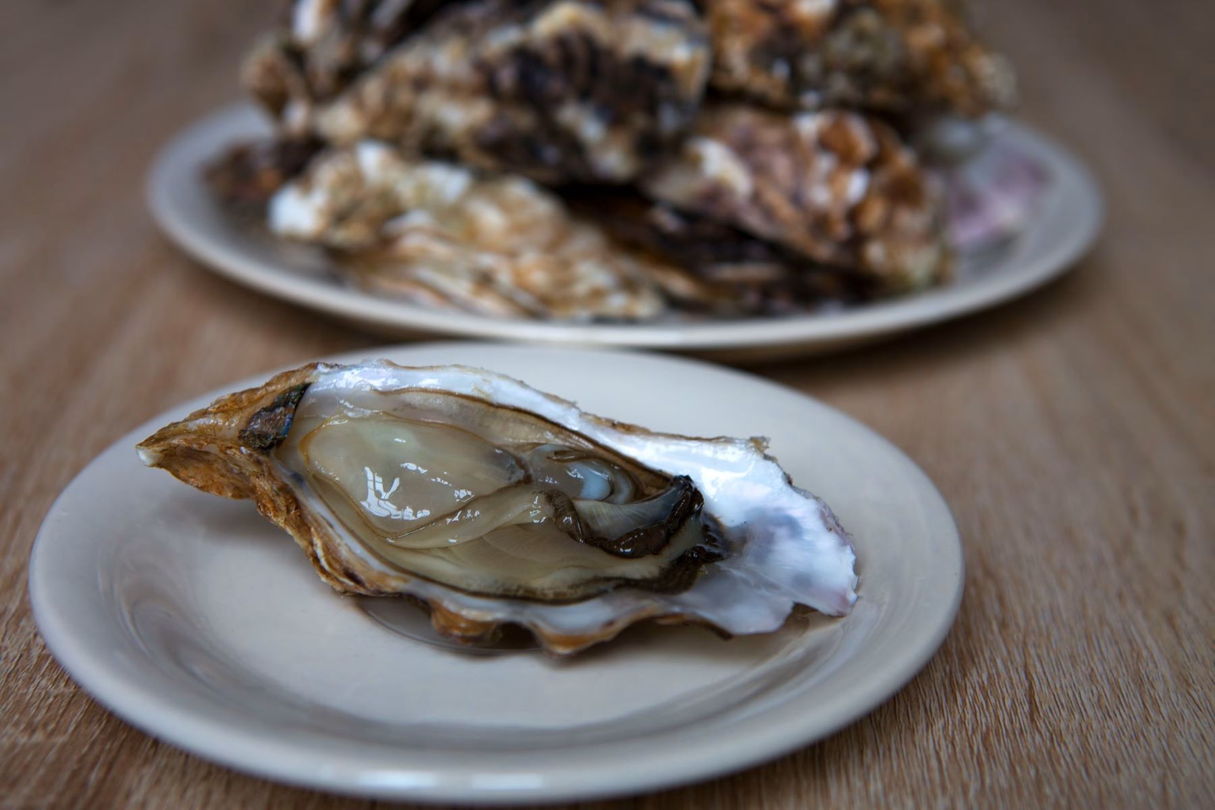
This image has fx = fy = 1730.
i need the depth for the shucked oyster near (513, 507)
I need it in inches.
Roughly 11.8in.
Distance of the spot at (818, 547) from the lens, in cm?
It's roughly 29.4cm from the lens.
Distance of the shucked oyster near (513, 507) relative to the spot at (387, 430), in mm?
Approximately 27mm.
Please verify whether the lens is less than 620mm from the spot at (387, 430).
Yes
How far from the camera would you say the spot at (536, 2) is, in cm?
Estimated at 43.1cm.
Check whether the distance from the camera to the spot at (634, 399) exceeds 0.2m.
Yes
